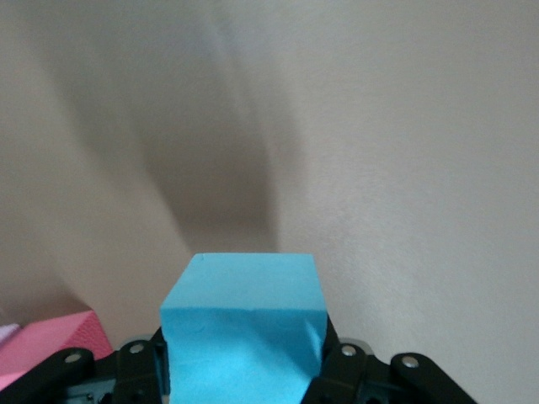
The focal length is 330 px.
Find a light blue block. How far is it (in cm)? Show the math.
Position in the image: (244, 316)
Edge pixels: (162, 328), (325, 328)
Size in the image = 325 − 162 = 163 px
Real size ≈ 6.0 cm
Depth = focal length × real size / size in the image = 330 × 6.0 / 163 = 12.1 cm
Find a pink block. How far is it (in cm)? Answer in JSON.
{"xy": [42, 338], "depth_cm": 23.9}
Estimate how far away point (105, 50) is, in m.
0.20
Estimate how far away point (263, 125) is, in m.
0.21
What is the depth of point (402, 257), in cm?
24.0
